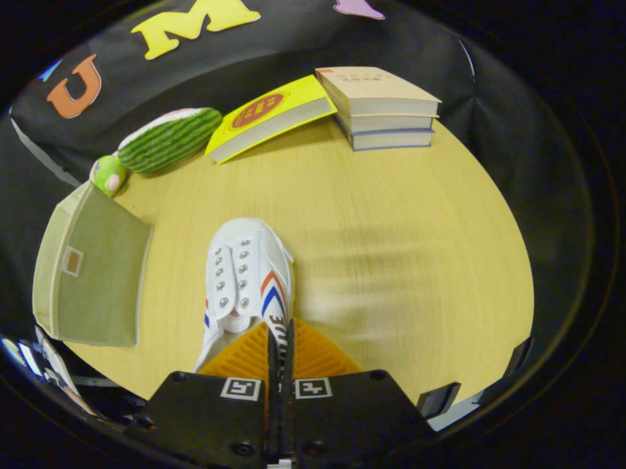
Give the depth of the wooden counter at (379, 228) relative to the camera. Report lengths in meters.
Roughly 0.26 meters.
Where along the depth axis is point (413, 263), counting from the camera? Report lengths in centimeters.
Roughly 24 centimeters.
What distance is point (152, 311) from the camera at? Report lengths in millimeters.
Roughly 235 millimeters.
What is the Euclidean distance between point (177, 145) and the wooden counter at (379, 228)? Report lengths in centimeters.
Roughly 43 centimeters.
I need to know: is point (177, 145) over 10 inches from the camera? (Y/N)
Y.
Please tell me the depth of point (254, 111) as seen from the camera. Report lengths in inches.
Roughly 13 inches.
